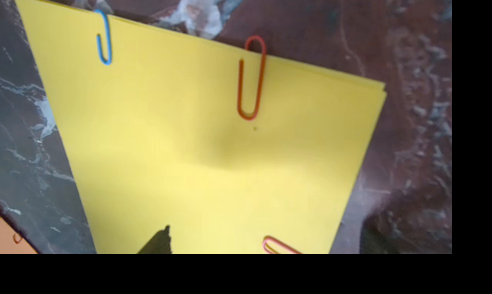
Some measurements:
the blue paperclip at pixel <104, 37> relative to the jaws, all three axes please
66 mm to the left, 61 mm up and 41 mm forward
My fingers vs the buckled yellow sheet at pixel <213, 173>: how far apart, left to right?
22 mm to the left
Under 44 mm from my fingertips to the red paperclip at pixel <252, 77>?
no
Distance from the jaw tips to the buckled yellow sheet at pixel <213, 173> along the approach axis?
23 mm
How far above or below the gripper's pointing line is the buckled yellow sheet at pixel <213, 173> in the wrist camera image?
11 mm up
